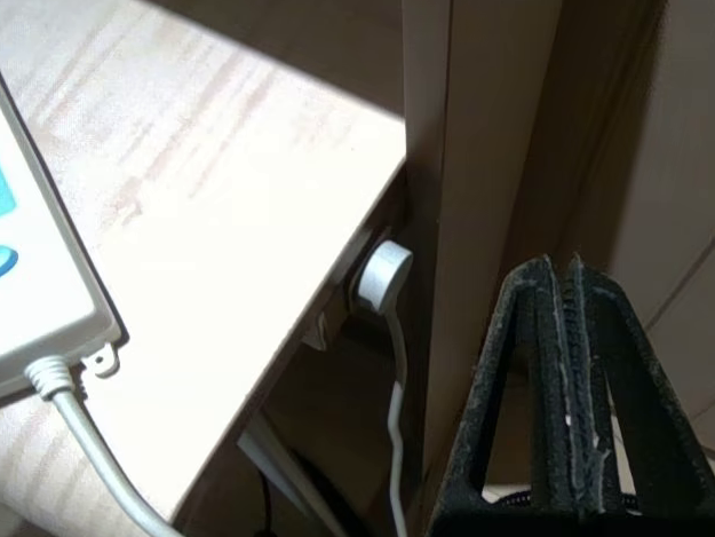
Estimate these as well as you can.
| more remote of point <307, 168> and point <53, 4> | point <53, 4> |
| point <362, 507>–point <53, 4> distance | 860 millimeters |
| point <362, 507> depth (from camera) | 1092 millimeters |
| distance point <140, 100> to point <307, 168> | 83 millimeters |
